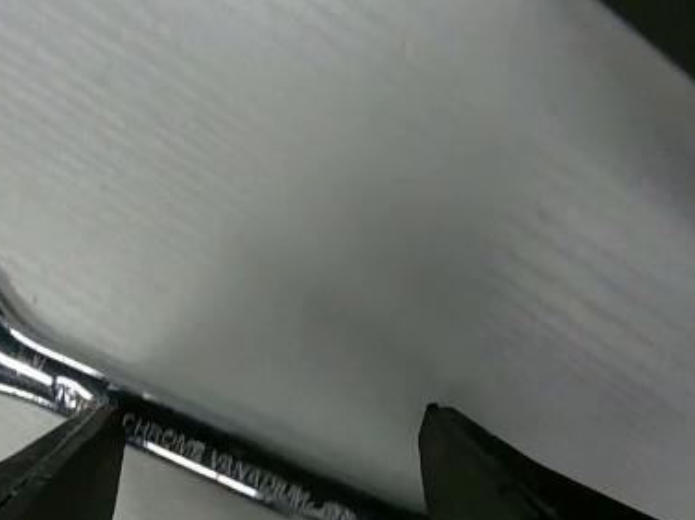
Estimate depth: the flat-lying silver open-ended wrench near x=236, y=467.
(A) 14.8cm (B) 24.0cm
(A) 14.8cm
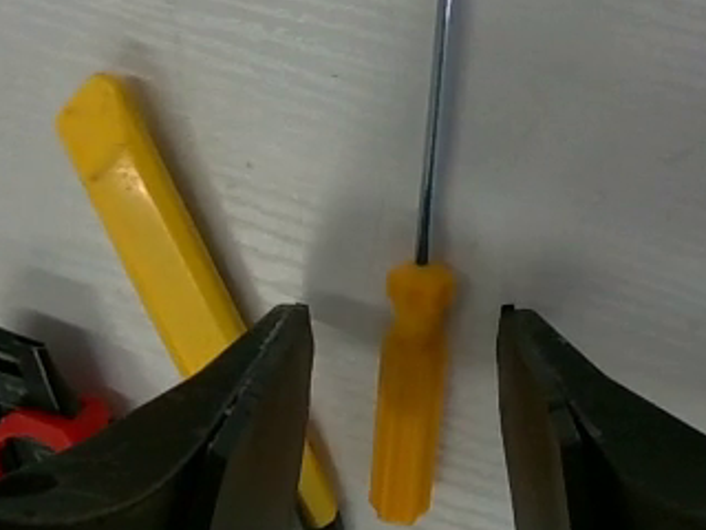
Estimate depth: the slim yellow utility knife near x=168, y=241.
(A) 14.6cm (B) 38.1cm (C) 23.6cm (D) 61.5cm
(A) 14.6cm
